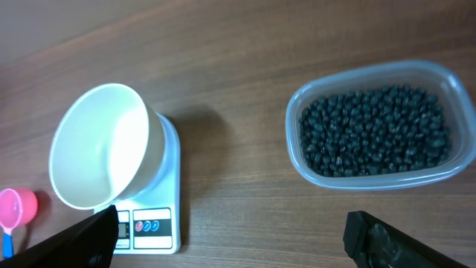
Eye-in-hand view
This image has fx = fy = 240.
- the small white scale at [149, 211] lateral position vs fingertips: left by 0.125 metres
- the small white scale forward offset from the gripper tips along the approach axis: 0.197 metres
